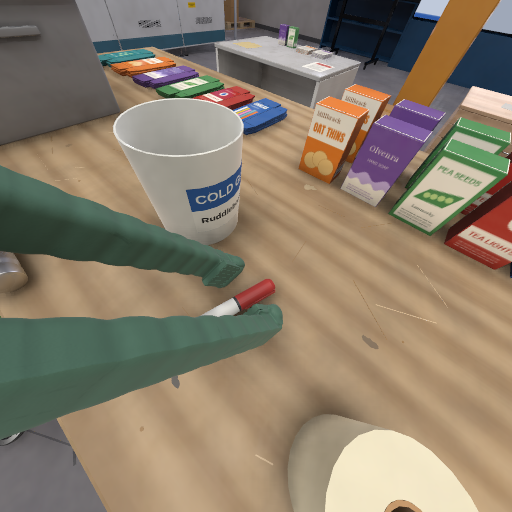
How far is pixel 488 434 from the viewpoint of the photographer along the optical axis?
17.7 cm

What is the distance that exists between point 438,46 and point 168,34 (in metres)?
4.29

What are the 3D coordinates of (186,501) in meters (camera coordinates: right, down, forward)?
(-0.050, 0.178, 0.142)

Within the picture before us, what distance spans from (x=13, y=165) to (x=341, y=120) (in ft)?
1.78

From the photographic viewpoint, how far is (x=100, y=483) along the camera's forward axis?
5.68 inches

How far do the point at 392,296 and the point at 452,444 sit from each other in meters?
0.14

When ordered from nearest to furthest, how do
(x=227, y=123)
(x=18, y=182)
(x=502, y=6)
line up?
(x=18, y=182) < (x=227, y=123) < (x=502, y=6)

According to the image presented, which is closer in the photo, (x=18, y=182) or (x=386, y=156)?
(x=18, y=182)

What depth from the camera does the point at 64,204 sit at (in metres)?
0.08

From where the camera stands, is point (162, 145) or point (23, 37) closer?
point (162, 145)

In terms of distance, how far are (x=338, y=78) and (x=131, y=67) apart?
143.1 centimetres

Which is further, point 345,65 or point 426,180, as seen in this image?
point 345,65

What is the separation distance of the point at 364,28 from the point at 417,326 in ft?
24.68

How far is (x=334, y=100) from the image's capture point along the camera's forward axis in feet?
1.02

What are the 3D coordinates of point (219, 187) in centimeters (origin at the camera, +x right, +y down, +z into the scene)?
(-3.7, -7.0, 20.0)

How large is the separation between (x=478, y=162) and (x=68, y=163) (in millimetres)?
609

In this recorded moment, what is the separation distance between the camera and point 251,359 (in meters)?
0.20

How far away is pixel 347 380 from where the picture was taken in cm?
19.3

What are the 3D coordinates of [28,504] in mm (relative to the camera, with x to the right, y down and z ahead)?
(-788, 861, 680)

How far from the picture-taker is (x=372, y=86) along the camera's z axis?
3651mm

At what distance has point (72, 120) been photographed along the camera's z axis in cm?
41.1

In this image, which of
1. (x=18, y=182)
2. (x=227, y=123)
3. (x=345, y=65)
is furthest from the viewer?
(x=345, y=65)

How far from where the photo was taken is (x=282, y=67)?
132.2 cm
